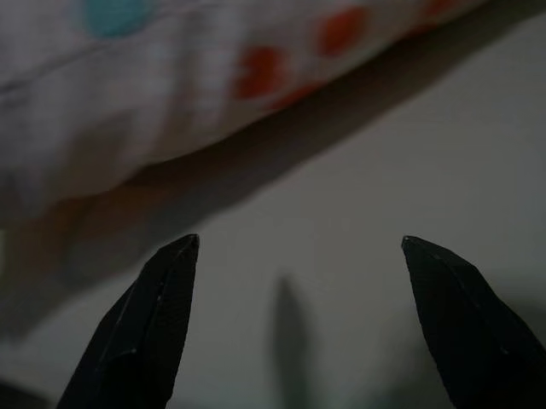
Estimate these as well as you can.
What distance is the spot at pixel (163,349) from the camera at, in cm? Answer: 7 centimetres
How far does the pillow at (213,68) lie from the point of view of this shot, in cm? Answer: 15 centimetres
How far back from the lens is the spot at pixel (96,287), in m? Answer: 0.21 metres
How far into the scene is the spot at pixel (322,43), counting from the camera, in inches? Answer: 6 inches
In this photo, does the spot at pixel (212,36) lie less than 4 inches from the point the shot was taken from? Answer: nope
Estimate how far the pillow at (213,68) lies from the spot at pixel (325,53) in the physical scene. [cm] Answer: 5 centimetres
